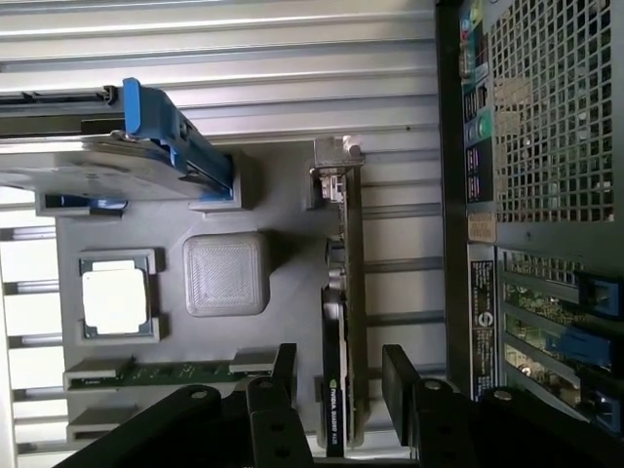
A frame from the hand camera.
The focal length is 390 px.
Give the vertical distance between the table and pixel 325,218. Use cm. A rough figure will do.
It's 0 cm up.
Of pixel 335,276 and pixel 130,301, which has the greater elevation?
Pixel 335,276 is higher.
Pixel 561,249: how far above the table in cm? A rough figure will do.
It's 11 cm up.
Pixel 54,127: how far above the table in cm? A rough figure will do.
Its height is 15 cm.
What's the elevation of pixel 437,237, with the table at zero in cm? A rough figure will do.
It's 0 cm up.
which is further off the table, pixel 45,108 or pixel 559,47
It's pixel 45,108.
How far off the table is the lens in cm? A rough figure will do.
It's 27 cm up.
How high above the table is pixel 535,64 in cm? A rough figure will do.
Its height is 10 cm.
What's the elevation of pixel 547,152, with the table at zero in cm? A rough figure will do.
It's 10 cm up.
